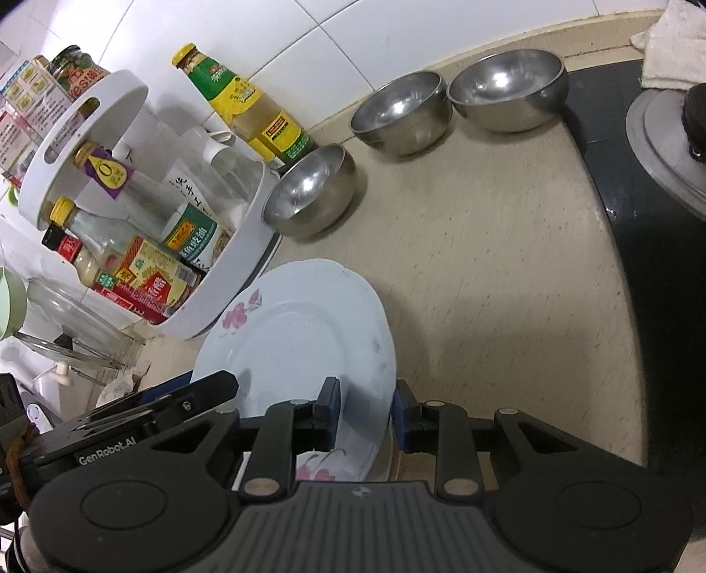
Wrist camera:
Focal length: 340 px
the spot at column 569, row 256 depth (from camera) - 7 in
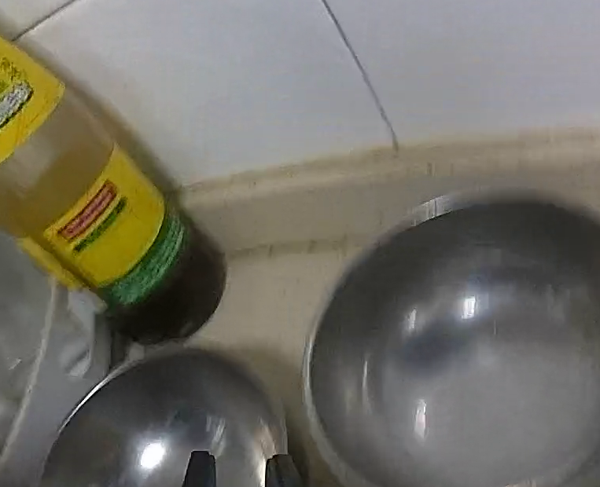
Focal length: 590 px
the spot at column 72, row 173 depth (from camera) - 9 in
